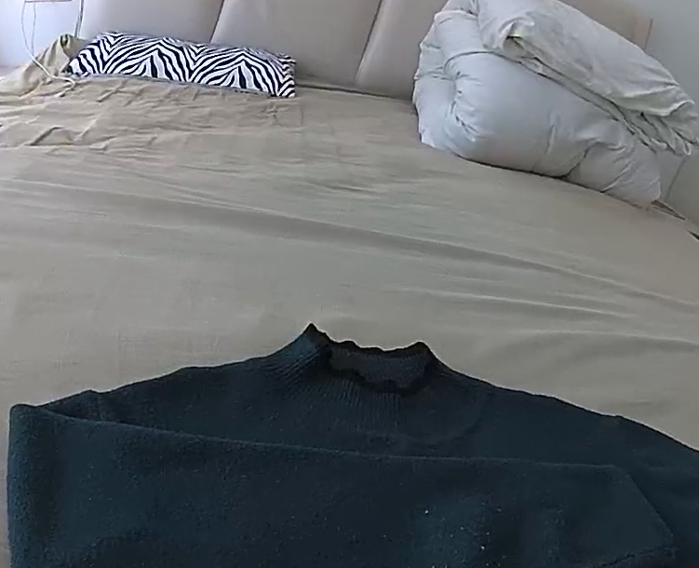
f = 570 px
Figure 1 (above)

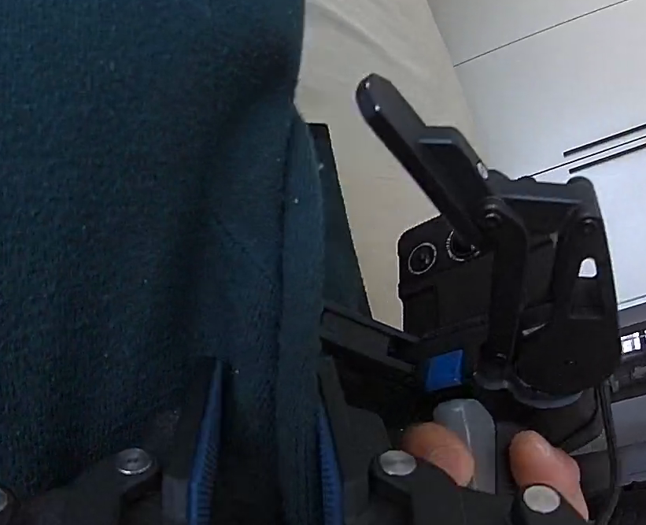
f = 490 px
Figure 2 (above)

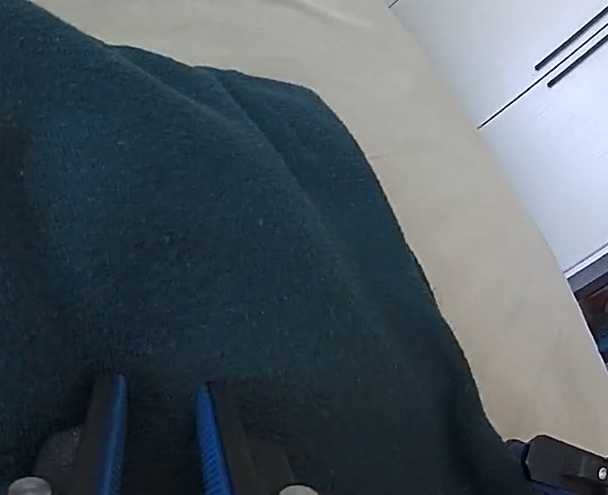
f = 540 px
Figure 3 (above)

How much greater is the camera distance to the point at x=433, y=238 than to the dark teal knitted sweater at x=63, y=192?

26.9 centimeters.

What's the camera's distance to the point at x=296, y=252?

15.3 centimeters.

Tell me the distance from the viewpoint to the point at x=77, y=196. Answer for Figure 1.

57.6 centimeters.

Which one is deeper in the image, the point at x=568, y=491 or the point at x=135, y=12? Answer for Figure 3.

The point at x=135, y=12.

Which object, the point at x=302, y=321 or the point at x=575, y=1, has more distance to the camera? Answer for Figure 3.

The point at x=575, y=1.

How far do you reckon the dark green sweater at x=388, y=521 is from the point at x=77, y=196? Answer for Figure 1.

50.1 centimeters.

